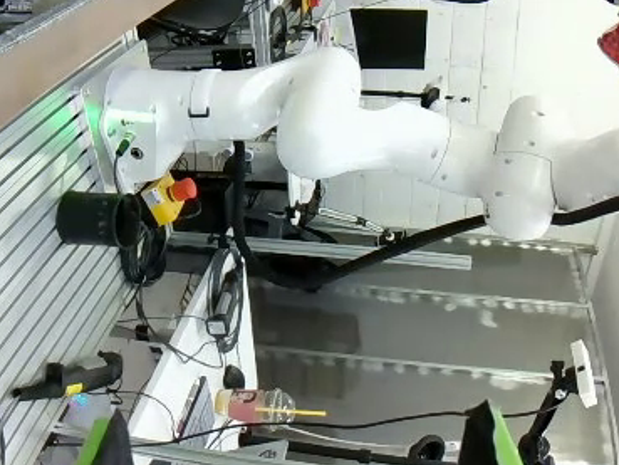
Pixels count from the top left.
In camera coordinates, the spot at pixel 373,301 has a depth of 12.5ft.
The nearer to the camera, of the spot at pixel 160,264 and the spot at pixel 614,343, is the spot at pixel 160,264.
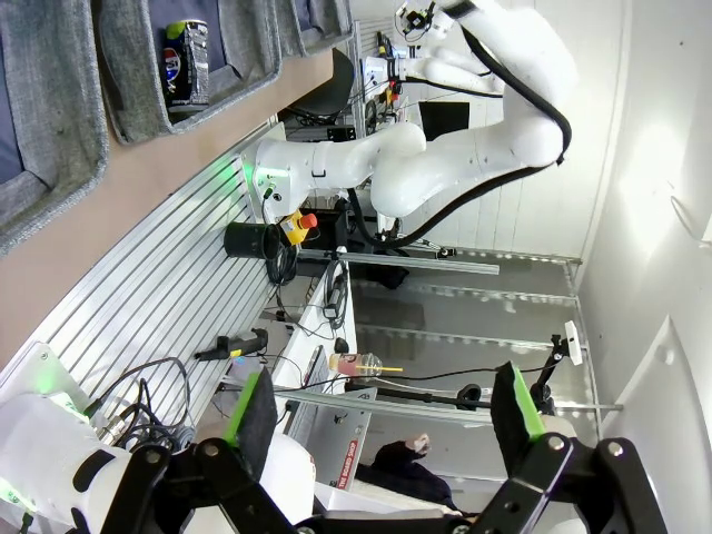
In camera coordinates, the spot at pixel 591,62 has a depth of 8.6ft.
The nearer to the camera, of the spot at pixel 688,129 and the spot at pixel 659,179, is the spot at pixel 688,129.
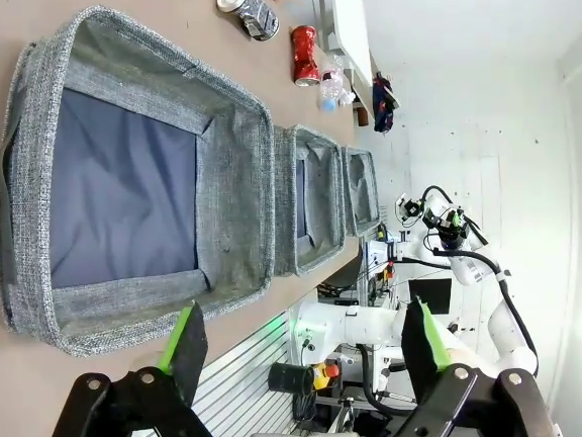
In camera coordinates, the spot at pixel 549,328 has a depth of 9.5ft.
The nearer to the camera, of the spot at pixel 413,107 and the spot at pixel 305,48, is the spot at pixel 305,48.
